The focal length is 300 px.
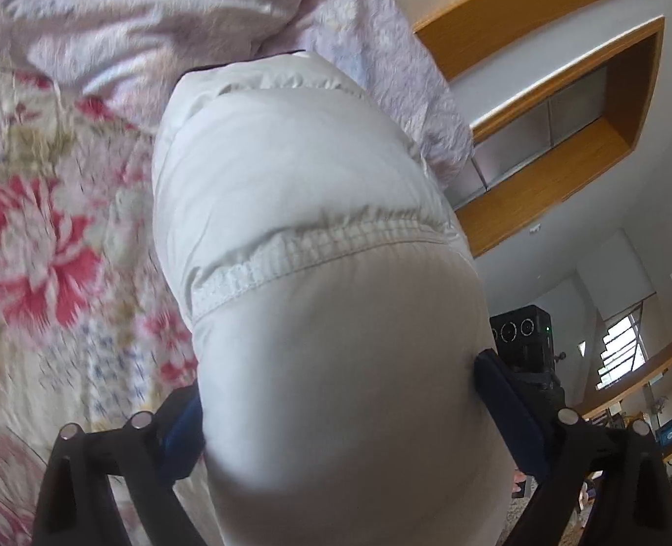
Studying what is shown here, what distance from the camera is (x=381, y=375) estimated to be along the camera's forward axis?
8.6 centimetres

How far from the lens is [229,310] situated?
0.268 ft

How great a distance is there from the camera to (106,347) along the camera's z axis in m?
0.134

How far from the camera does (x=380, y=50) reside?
1.110 ft

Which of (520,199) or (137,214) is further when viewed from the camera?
(520,199)

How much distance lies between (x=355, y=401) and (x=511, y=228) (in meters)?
1.679

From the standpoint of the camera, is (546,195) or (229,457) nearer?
(229,457)

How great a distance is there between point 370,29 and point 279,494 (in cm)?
47.7

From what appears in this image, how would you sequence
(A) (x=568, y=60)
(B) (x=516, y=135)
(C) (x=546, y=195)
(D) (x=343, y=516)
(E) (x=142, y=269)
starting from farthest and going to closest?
(C) (x=546, y=195) → (B) (x=516, y=135) → (A) (x=568, y=60) → (E) (x=142, y=269) → (D) (x=343, y=516)

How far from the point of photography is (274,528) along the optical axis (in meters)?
0.068

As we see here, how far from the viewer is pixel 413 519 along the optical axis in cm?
7.5

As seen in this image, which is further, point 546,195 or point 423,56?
point 546,195

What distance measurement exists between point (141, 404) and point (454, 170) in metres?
0.707

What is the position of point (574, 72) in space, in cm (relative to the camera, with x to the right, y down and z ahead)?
(66.8, -58.1, 50.7)

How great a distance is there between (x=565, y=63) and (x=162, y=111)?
3.051 ft

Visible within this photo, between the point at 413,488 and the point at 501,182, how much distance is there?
1.784 m

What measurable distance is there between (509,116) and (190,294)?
880 millimetres

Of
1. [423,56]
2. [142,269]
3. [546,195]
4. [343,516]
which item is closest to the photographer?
[343,516]

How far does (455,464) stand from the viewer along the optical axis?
8.7 cm

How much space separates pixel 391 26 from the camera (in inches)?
12.85

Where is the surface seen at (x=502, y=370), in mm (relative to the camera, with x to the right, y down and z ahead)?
(56, 34, 88)

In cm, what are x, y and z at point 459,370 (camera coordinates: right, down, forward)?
(4.5, 3.6, 10.0)

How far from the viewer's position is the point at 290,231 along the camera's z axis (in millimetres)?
84
